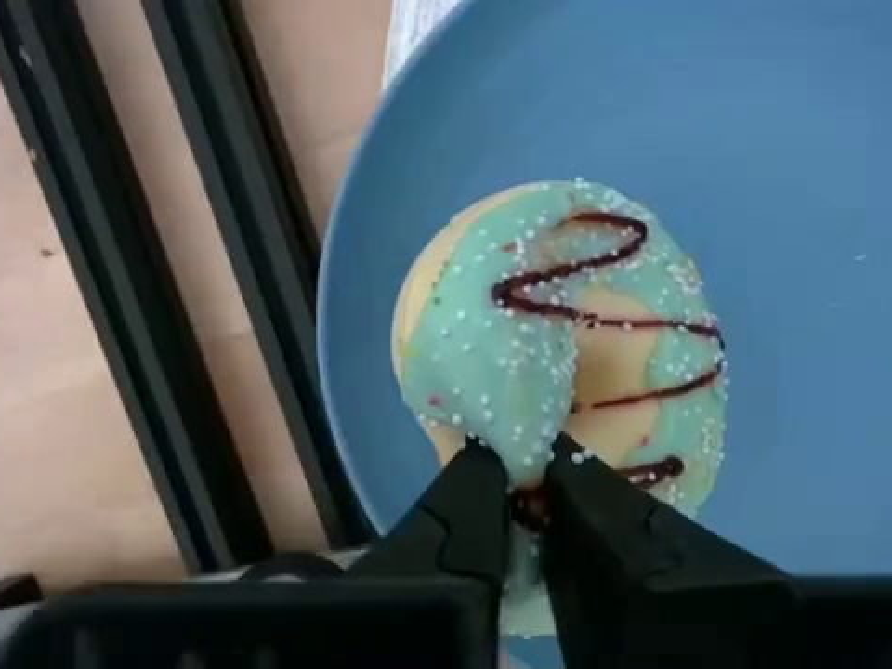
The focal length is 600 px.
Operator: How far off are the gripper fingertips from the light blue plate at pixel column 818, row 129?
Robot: 11.2 centimetres
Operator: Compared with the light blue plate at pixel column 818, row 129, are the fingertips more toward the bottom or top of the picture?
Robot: bottom
